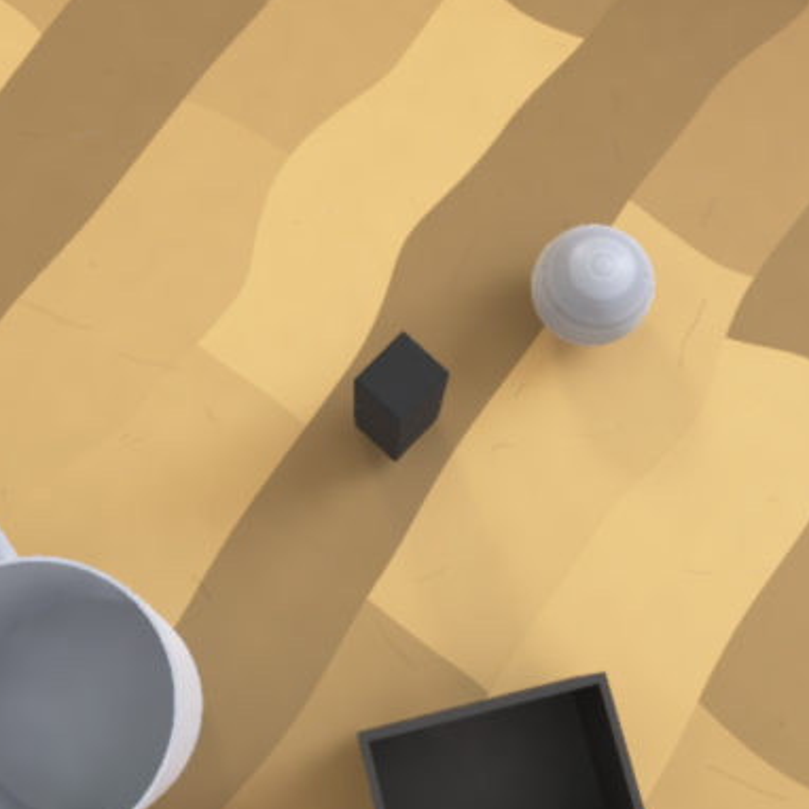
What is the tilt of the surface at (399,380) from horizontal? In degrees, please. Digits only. 0
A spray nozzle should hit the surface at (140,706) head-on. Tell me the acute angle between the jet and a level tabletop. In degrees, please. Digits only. 90
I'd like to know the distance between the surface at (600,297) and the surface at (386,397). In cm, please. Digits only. 8.6
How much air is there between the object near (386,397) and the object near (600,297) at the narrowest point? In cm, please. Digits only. 4.8
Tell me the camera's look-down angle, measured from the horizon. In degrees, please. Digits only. 75
